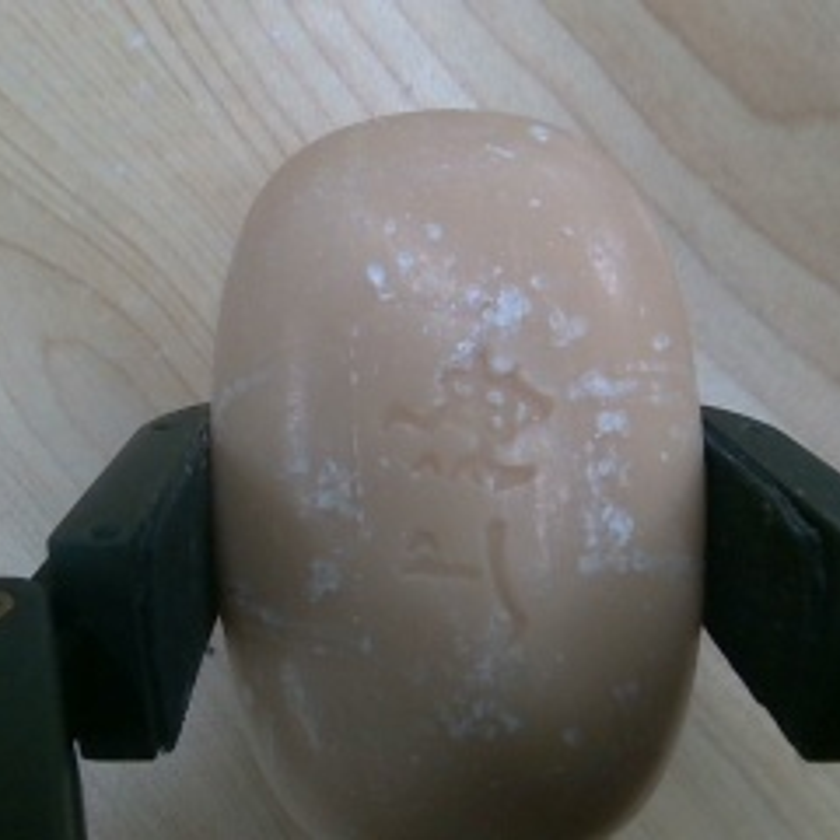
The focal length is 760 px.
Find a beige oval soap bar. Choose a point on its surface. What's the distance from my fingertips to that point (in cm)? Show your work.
Where the fingertips would meet: pixel (450, 463), depth: about 11.2 cm
Beige oval soap bar: pixel (456, 421), depth: about 7.5 cm
Ahead = object depth - fingertip depth = 7.5 - 11.2 = -3.7 cm
Right of the fingertips: about -0.2 cm
Down from the fingertips: about -0.6 cm
Total distance = sqrt(ahead^2 + right^2 + down^2) = sqrt((-3.7)^2 + (-0.2)^2 + (-0.6)^2) = 3.8 cm
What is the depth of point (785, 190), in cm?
12.7
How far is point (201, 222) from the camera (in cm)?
12.8
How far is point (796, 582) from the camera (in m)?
0.072
